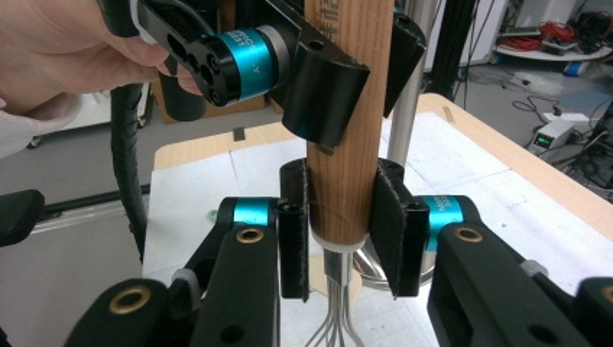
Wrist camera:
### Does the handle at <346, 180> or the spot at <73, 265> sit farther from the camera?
spot at <73, 265>

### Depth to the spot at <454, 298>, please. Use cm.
6.7

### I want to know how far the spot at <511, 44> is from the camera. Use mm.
2302

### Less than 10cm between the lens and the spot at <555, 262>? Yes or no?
no

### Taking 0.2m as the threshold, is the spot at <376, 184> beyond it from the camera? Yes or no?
no

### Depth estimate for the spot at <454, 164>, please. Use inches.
18.4

